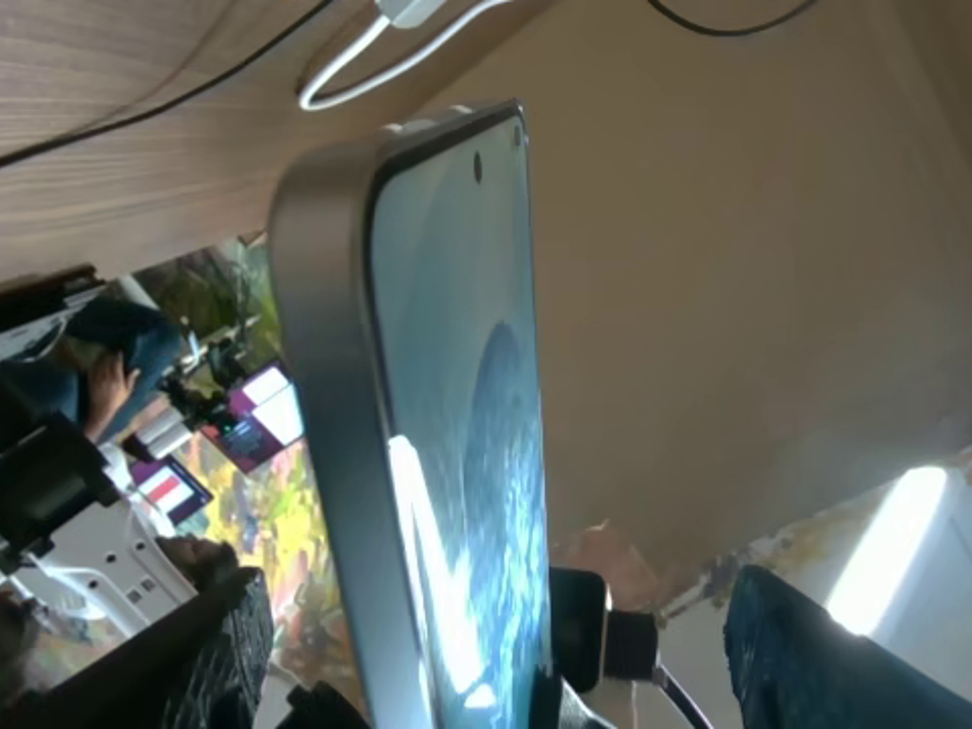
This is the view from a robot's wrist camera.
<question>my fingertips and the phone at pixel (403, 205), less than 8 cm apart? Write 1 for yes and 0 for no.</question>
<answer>1</answer>
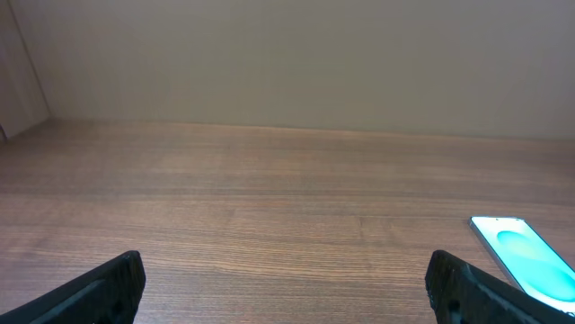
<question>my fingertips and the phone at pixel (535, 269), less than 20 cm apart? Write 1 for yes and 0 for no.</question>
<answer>0</answer>
